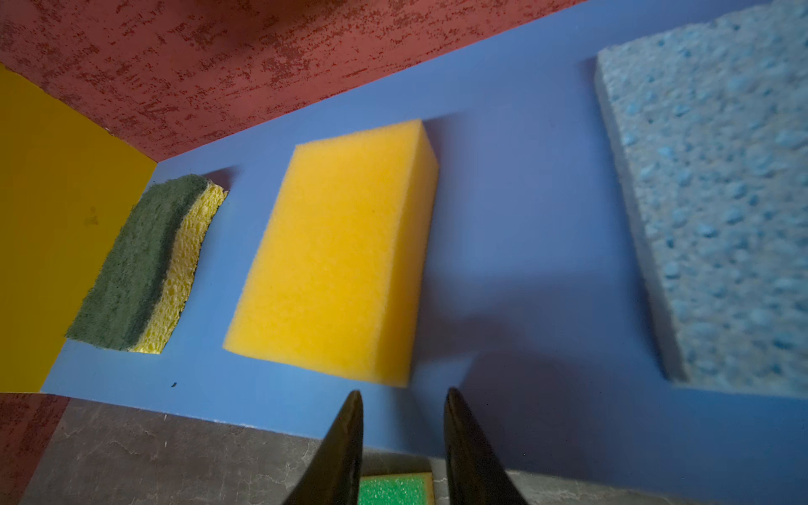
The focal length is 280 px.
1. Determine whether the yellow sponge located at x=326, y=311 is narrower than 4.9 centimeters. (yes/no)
No
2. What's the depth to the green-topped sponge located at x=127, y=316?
15.9 centimeters
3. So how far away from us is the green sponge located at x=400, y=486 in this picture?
20.2 centimeters
